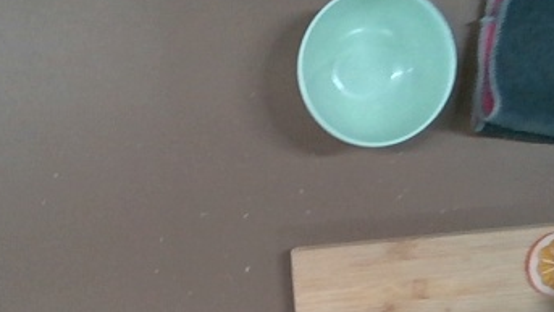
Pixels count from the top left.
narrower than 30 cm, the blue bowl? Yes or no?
Yes
